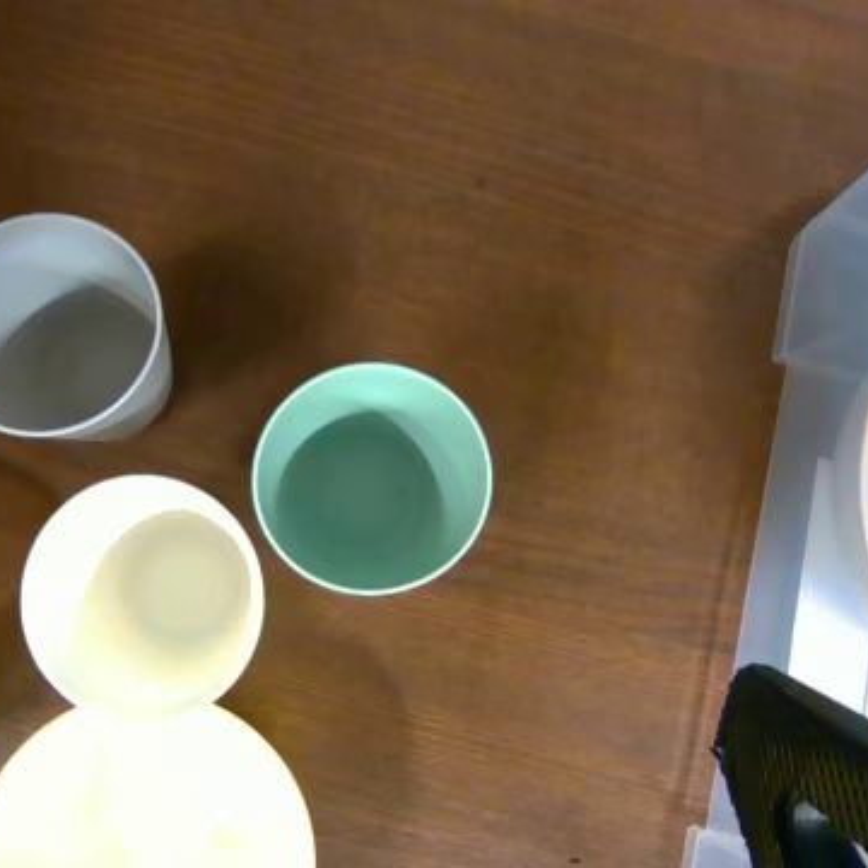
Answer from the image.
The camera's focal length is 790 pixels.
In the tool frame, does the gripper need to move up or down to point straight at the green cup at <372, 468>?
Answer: Down
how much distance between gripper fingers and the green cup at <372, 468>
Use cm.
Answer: Approx. 24.4 cm
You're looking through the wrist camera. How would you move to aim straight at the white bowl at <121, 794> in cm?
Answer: Left by 9.4 cm, then down by 19.7 cm
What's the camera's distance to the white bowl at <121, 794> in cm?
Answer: Approx. 31.6 cm
